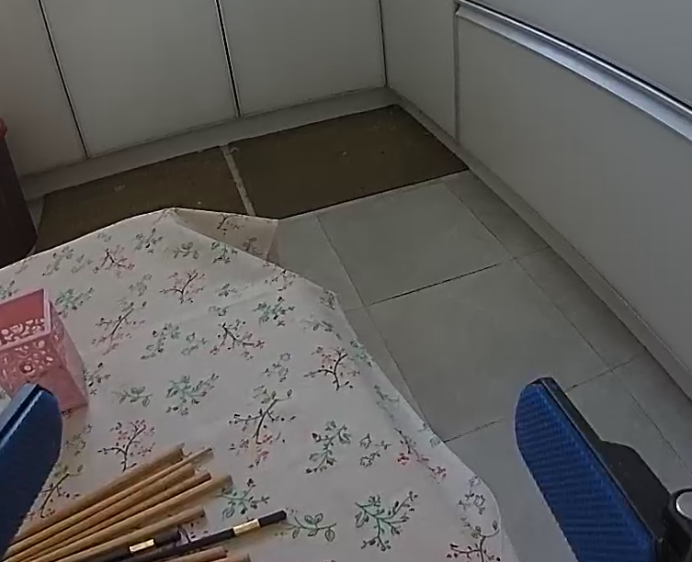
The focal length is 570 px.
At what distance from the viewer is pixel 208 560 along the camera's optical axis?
38.7cm

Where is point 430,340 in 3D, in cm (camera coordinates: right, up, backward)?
(13.6, -9.6, -90.1)

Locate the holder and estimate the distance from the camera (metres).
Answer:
[28, 347], 0.442 metres

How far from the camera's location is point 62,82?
46.13 inches

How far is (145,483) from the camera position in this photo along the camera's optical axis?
43.8 centimetres

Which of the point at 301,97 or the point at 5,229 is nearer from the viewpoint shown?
the point at 5,229

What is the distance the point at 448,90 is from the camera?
1.14 meters

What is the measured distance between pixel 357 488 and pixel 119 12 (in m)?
1.17

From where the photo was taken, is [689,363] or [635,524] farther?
[689,363]

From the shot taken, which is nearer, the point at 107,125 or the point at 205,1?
the point at 205,1

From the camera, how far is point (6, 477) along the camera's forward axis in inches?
3.23

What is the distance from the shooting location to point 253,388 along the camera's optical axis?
518mm

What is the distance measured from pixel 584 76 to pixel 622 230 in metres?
0.23

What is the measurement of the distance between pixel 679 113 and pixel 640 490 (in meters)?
0.65

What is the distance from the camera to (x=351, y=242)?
3.644 feet

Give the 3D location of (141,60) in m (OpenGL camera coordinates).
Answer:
(-0.483, 0.523, -1.211)

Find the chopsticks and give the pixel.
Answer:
(115, 531)

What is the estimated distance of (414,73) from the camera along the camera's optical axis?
128.0 cm

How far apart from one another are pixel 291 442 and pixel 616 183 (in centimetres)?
57.8
